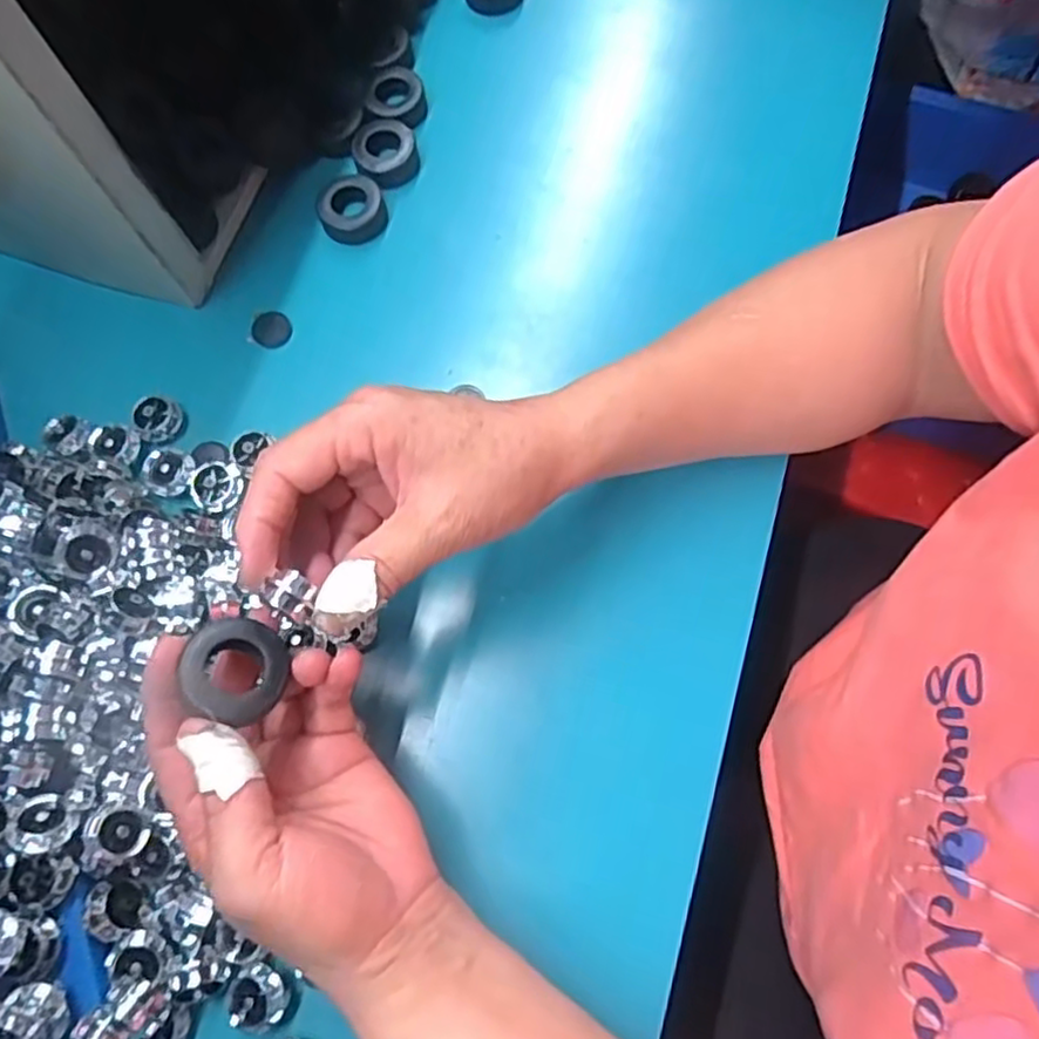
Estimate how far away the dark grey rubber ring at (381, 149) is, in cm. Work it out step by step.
Endpoints: (385, 118), (385, 189)
Real size ≈ 4.1 cm
Size in pixels = 189 - 118 = 71 px
Focal length ≈ 770 px
Distance from the camera = focal length × real size / size in pixels = 770 × 4.1 / 71 = 44.5 cm
